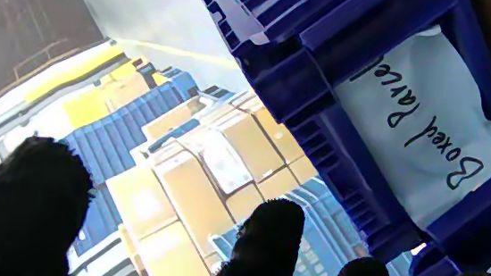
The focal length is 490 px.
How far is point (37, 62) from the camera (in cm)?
70.7
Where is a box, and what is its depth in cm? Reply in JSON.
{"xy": [168, 255], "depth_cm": 54.0}
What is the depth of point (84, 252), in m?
0.55
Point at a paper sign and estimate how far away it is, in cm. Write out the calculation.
Pixel: (437, 145)
Edges: (376, 161), (476, 87)
Size in the image = sqrt((476 - 376)^2 + (161 - 87)^2) = 124 px
Actual size: about 8.4 cm
Depth = focal length * actual size / size in the image = 490 * 8.4 / 124 = 33.2 cm
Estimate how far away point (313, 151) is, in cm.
31.0
